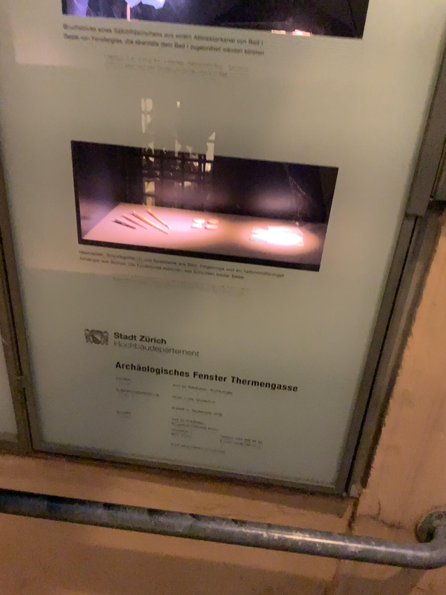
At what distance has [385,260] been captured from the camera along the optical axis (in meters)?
0.70

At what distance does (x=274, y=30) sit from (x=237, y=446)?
68 cm

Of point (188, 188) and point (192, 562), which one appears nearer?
point (188, 188)

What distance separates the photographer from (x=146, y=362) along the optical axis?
84 centimetres

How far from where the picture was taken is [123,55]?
623mm

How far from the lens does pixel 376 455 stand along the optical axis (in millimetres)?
883

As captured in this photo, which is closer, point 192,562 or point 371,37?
point 371,37

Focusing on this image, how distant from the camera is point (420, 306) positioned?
2.43ft

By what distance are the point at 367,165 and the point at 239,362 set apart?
368 millimetres

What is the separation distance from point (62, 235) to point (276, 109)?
364mm

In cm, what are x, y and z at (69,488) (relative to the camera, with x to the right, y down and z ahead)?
(-31, 40, 99)

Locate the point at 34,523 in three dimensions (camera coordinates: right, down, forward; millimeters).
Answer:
(-405, 502, 1071)

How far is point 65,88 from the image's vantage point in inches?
25.6

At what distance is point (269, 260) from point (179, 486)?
516 mm

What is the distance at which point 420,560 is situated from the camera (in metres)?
0.87

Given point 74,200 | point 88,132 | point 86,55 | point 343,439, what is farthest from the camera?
point 343,439

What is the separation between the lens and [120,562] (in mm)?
1103

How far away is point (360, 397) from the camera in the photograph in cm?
81

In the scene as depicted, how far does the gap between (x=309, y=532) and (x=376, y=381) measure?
0.34 metres

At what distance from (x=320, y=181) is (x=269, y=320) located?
0.29 metres

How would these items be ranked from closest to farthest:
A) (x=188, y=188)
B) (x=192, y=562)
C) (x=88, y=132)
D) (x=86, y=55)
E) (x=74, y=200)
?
(x=86, y=55), (x=88, y=132), (x=74, y=200), (x=188, y=188), (x=192, y=562)

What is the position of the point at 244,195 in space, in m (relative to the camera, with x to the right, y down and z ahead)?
(0.04, -0.18, 0.92)

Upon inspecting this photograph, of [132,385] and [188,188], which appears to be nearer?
[132,385]
